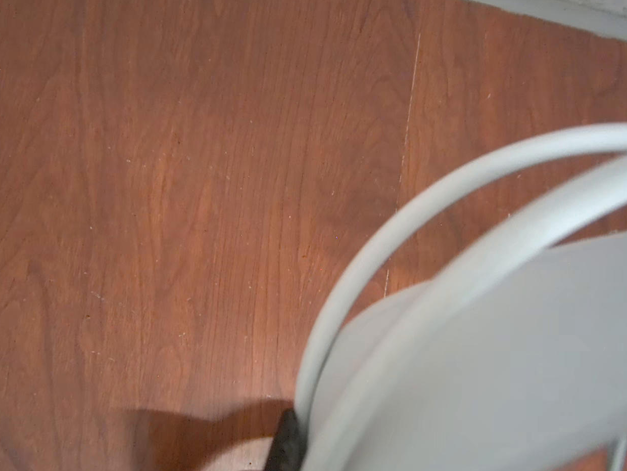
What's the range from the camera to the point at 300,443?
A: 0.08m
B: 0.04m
A: 0.08m

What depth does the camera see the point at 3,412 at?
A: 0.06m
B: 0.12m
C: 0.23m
C: 0.23m

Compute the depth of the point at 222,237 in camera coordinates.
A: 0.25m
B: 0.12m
A: 0.25m

